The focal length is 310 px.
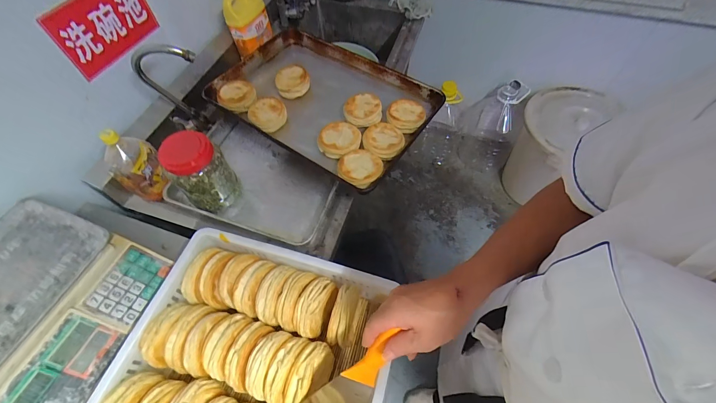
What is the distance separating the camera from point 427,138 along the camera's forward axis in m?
1.857

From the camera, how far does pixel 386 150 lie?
0.785 meters

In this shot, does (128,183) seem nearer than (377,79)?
Yes

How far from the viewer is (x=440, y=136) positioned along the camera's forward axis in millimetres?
1862

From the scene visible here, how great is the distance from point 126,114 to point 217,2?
1.476 ft

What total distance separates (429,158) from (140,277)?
1.557m

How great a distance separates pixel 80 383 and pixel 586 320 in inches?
29.81

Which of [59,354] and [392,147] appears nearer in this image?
[59,354]

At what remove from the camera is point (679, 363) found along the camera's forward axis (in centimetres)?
15.4

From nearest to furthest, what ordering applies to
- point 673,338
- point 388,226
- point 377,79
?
point 673,338 < point 377,79 < point 388,226

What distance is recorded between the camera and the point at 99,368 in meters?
0.545

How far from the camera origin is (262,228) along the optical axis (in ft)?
2.434

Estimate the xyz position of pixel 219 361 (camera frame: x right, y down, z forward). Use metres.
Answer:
(-0.220, 0.254, 0.485)

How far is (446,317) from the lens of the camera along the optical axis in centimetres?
35.7

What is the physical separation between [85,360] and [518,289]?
71.9 centimetres

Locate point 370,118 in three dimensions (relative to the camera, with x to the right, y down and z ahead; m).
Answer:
(0.035, -0.230, 0.850)

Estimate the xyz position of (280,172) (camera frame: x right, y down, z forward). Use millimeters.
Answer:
(-217, -81, 856)

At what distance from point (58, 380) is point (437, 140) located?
180.8cm

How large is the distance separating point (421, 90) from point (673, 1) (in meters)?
1.553

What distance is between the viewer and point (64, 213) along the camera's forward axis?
0.630 m

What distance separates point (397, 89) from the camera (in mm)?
945

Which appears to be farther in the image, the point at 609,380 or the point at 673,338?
the point at 609,380

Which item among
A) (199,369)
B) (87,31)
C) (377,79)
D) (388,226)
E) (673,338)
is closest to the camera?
(673,338)
